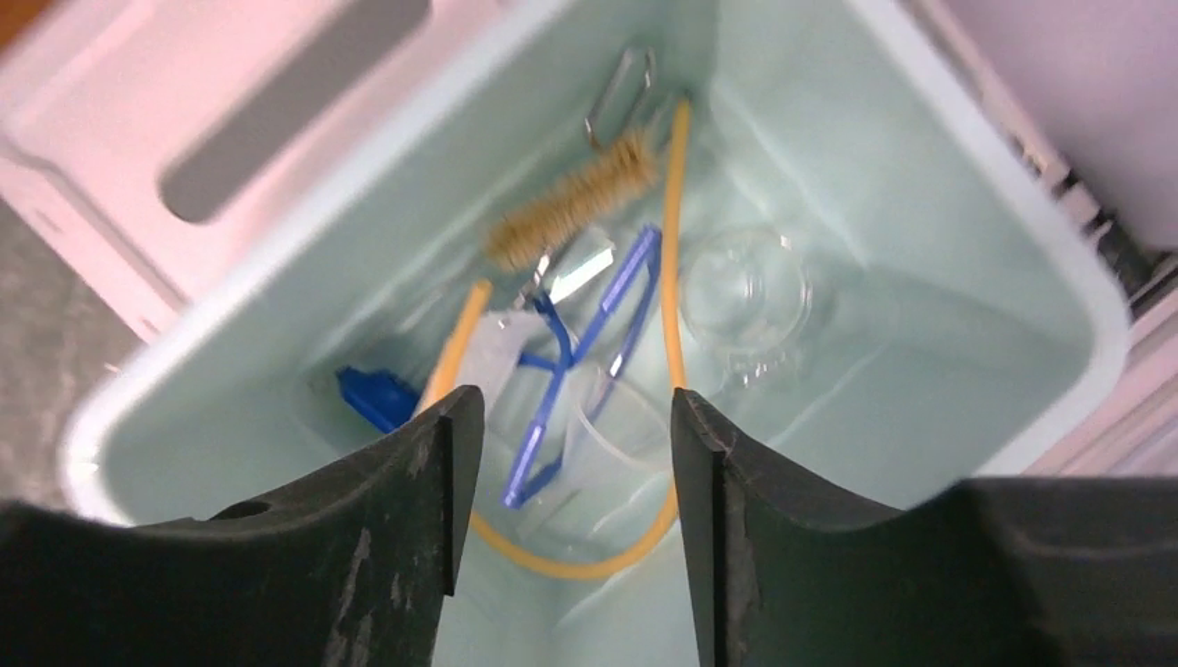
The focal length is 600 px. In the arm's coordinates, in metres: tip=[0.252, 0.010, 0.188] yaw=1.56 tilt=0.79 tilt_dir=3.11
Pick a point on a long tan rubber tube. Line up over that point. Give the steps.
Long tan rubber tube: pixel (553, 569)
Spot straight below the gripper: (584, 344)
Gap right in the image ≈ -0.017 m
Gap up in the image ≈ -0.123 m
Image right, in the arm's axes = (cos(yaw), sin(yaw)) = (cos(1.56), sin(1.56)) = (0.011, 1.000)
Image up, in the arm's axes = (-sin(yaw), cos(yaw)) = (-1.000, 0.011)
Move = gap right × image right + gap up × image up = -0.017 × (0.011, 1.000) + (-0.123) × (-1.000, 0.011) = (0.123, -0.018) m
Goal = tip + move = (0.252, 0.010) + (0.123, -0.018) = (0.375, -0.008) m
Distance to move = √(0.123² + (-0.018)²) = 0.124 m
Already lined up (within 0.02 m)? 0.124 ≥ 0.02, so no
